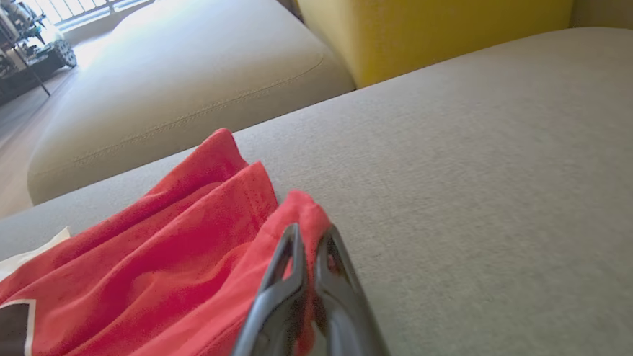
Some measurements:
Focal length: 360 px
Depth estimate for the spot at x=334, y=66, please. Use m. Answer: Depth: 0.583 m.
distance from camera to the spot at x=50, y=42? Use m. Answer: The depth is 2.475 m.
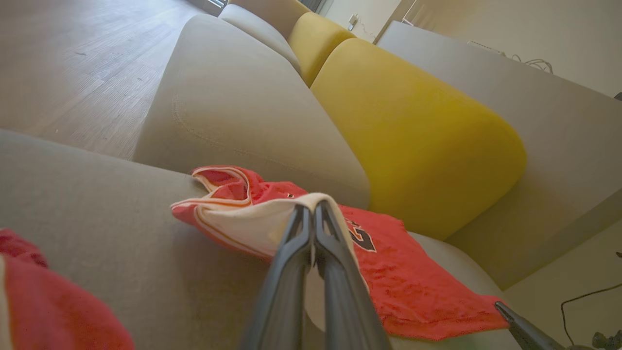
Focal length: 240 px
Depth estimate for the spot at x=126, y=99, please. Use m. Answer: Depth: 0.884 m.
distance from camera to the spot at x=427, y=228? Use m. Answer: The depth is 0.729 m.
